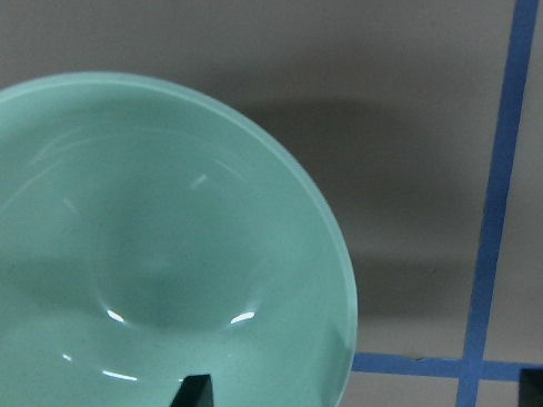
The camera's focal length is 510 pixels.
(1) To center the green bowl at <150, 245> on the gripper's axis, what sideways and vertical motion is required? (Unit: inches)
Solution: 3.3 in to the left and 1.3 in up
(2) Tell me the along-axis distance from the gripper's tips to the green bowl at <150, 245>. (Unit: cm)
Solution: 5.5 cm
